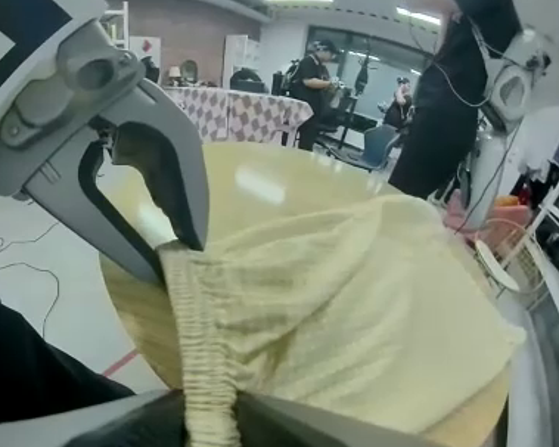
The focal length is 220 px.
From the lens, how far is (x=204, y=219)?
0.135 meters

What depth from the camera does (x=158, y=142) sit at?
4.82 inches

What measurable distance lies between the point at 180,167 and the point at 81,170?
5.6 cm

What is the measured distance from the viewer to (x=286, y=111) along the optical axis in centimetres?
173.8

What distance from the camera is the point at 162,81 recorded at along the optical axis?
10.541 feet

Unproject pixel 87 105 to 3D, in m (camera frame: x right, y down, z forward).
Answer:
(-0.092, -0.070, 0.087)

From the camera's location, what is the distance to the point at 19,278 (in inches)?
26.46

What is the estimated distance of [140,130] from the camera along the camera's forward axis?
0.115m

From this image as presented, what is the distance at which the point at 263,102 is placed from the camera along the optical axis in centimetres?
151.8

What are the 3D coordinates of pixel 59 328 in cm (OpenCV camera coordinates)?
(-94.9, 41.6, 58.2)

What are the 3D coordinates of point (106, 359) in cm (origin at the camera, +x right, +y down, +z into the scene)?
(-65.5, 50.9, 57.3)

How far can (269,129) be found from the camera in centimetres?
168.5

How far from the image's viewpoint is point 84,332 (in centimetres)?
61.9

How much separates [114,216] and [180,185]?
0.143 ft

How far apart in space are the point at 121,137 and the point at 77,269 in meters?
1.264

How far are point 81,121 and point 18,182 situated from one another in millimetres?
46
